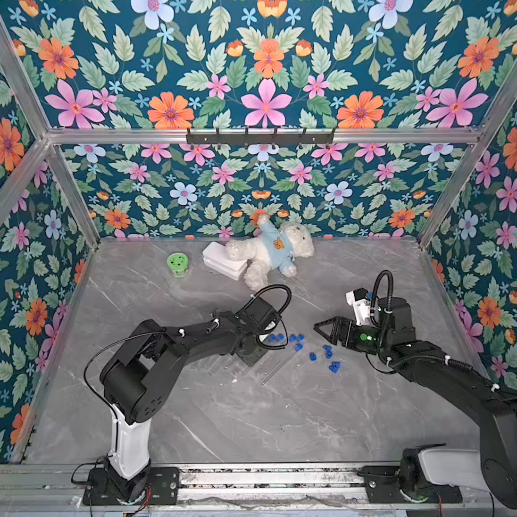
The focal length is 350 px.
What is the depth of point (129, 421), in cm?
50.9
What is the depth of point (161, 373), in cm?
49.7
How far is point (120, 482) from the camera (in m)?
0.632
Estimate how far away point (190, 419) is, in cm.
85.3
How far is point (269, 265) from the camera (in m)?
1.097
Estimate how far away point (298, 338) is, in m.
0.978
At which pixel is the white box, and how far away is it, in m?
(215, 255), 1.122 m
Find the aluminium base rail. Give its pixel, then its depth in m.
(4, 484), 0.771 m
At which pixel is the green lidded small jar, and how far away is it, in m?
(178, 263), 1.096 m
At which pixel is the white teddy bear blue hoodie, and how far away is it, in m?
(274, 246), 1.093 m
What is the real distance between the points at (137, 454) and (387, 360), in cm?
49.6
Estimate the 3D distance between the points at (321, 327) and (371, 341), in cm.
12.6
